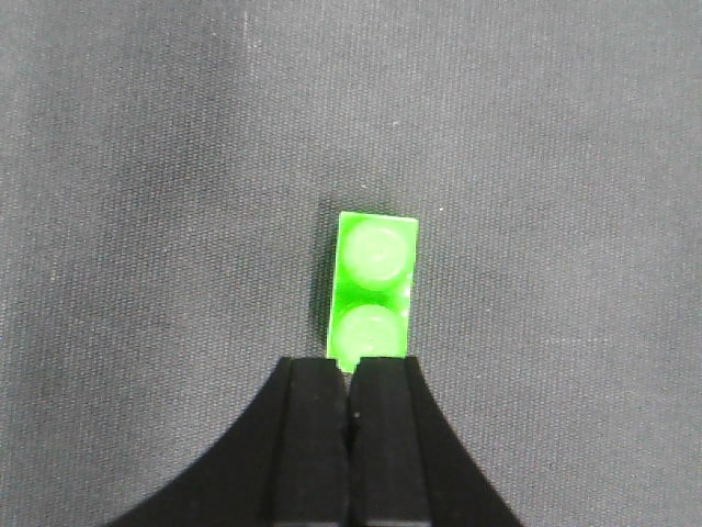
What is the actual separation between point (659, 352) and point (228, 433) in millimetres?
229

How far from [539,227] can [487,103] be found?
61mm

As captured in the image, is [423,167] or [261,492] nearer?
[261,492]

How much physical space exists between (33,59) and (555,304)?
25.4 centimetres

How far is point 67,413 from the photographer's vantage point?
0.24 meters

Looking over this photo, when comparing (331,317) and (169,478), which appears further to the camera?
(169,478)

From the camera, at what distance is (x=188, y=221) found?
0.798 ft

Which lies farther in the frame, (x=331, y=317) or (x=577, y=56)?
(x=577, y=56)

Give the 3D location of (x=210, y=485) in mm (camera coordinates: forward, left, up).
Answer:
(72, 17, -32)

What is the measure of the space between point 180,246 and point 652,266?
0.694 ft

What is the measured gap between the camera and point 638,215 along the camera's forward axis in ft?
0.80

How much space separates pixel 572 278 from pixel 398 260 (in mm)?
96

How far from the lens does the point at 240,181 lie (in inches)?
9.63

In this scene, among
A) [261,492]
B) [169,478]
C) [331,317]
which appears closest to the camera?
[261,492]

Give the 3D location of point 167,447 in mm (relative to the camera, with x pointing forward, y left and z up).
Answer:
(239, 75, -91)

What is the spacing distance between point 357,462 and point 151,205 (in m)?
0.19

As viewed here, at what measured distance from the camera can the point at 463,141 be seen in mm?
246

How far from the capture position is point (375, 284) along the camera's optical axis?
20.2cm

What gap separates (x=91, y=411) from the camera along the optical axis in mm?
239

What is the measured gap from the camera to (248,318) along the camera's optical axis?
0.24 m

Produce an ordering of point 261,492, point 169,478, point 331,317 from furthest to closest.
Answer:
point 169,478, point 331,317, point 261,492

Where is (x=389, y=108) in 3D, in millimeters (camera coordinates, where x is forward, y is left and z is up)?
(245, -24, 59)

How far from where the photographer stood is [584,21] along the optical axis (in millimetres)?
244
